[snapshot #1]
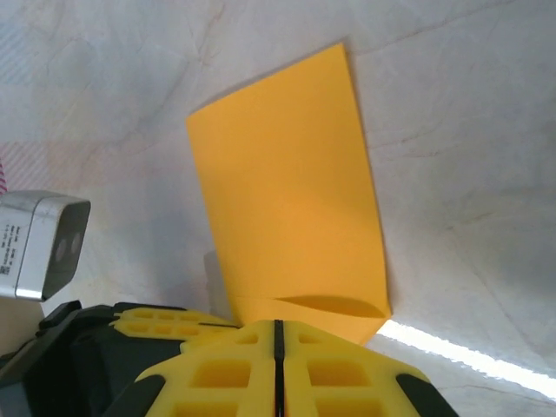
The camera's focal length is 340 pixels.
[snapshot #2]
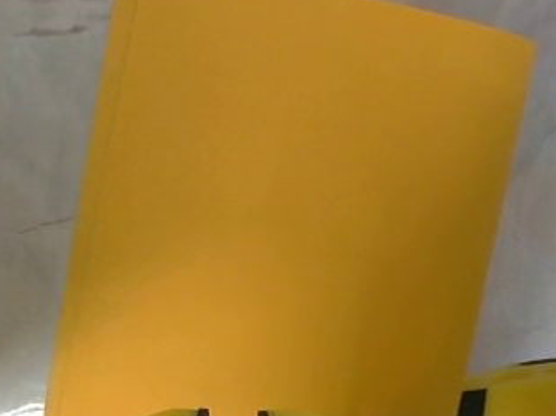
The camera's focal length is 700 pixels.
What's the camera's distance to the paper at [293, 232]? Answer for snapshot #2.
Approximately 130 mm.
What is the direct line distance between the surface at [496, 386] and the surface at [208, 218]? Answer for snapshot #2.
It's about 87 mm.
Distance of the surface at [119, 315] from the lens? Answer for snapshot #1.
Depth: 172 mm.
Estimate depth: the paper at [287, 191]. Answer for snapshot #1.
Looks like 146 mm.
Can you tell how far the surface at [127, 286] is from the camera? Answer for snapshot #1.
Its depth is about 276 mm.
